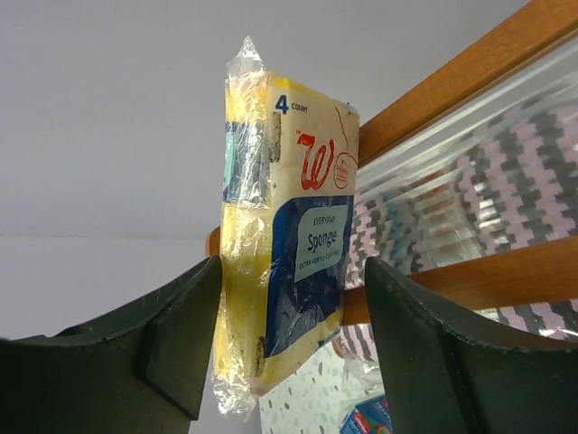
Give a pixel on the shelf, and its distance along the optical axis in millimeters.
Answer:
[470, 65], 139 millimeters

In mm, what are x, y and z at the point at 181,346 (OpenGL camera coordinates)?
(-32, -34, -98)

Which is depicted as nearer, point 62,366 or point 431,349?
point 62,366

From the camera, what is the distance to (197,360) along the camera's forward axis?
11.3 centimetres

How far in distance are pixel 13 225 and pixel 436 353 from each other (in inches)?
31.94

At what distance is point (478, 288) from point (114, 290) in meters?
0.846

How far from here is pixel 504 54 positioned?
0.419 feet

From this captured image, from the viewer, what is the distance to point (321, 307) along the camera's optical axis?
0.165 m

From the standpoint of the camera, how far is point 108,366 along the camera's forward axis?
6.1 centimetres

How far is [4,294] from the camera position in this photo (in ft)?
2.305

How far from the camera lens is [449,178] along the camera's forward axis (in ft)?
0.793

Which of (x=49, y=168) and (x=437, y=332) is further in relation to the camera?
(x=49, y=168)

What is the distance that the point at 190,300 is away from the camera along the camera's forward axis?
105 mm

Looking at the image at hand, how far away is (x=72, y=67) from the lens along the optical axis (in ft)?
0.944

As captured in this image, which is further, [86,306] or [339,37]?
[86,306]

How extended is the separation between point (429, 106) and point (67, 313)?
846 millimetres

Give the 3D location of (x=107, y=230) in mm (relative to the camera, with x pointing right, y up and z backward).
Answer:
(-410, -16, -769)

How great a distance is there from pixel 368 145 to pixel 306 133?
0.060 metres
